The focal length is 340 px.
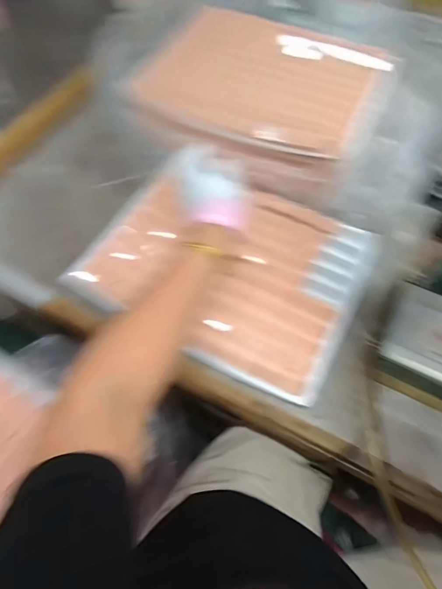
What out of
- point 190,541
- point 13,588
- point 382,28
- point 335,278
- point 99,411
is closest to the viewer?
point 13,588

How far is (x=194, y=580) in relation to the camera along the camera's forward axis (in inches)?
16.27

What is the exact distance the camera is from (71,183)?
618 millimetres

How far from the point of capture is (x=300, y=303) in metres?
0.51

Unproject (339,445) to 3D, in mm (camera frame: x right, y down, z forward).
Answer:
(140, 178, 405)

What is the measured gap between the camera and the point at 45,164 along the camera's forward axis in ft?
1.94

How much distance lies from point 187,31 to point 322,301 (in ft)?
1.90

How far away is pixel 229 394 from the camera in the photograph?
432mm

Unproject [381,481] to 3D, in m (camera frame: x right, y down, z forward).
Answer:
(0.182, 0.212, 0.389)

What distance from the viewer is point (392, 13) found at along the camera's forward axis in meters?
0.74

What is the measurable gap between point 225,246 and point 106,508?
36.5cm

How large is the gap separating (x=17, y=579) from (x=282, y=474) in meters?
0.37

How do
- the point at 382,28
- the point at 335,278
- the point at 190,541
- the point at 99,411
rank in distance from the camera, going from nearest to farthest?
the point at 99,411 < the point at 190,541 < the point at 335,278 < the point at 382,28

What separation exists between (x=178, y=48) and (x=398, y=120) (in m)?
0.41

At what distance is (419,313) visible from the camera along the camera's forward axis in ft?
1.49

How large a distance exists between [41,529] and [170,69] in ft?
2.21

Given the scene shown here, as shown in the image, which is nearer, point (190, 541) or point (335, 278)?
point (190, 541)

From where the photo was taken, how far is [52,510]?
0.757 feet

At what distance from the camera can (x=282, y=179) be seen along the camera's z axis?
21.52 inches

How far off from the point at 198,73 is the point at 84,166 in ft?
0.85

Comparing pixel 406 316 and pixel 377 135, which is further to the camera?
pixel 377 135

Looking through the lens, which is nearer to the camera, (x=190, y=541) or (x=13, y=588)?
(x=13, y=588)

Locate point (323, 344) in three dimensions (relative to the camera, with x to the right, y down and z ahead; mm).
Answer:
(141, 69, 473)
